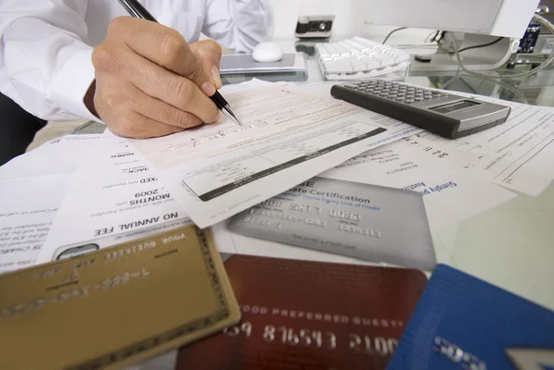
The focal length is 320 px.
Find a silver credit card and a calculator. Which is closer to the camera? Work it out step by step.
Silver credit card: at (344, 222), depth ≈ 14.7 cm
Calculator: at (423, 107), depth ≈ 22.1 cm
Comparison: 14.7 < 22.1
Closer to the camera: silver credit card
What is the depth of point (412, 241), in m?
0.139
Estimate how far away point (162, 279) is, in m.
0.122
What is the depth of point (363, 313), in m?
0.117
